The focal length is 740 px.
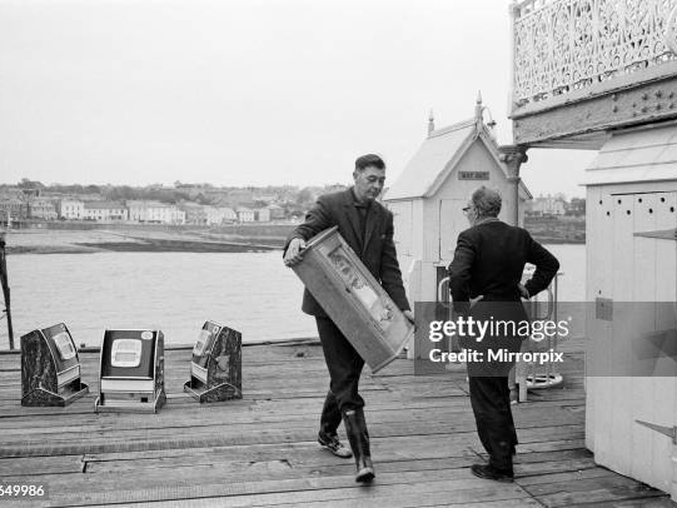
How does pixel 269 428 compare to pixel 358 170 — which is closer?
pixel 358 170

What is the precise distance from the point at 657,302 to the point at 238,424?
3.24m

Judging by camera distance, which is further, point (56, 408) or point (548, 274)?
point (56, 408)

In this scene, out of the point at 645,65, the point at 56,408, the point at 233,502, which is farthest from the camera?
the point at 56,408

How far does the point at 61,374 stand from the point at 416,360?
12.5 ft

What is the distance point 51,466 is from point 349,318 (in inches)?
86.7

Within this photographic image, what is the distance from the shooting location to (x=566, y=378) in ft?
25.4

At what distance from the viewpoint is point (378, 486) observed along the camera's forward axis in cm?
451

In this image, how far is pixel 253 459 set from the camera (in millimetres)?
5002

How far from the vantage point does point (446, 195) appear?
8.47 meters

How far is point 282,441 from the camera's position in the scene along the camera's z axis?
17.9 ft

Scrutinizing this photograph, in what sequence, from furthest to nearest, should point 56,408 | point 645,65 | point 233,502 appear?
point 56,408 → point 645,65 → point 233,502

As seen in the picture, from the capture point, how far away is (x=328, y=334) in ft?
15.0

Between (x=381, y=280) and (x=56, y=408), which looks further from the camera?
(x=56, y=408)

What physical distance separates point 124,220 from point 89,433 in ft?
251

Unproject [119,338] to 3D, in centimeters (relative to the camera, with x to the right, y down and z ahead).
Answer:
(-189, 73, 644)

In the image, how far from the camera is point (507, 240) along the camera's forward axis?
4.57m

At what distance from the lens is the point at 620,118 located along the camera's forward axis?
514 cm

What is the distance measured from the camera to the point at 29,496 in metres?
4.26

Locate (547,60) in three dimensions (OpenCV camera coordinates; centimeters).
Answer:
(172, -159, 611)

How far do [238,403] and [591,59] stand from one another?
406cm

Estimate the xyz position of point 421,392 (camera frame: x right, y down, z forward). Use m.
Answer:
(0.79, 1.32, 7.09)

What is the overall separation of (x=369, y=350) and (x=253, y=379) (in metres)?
3.44
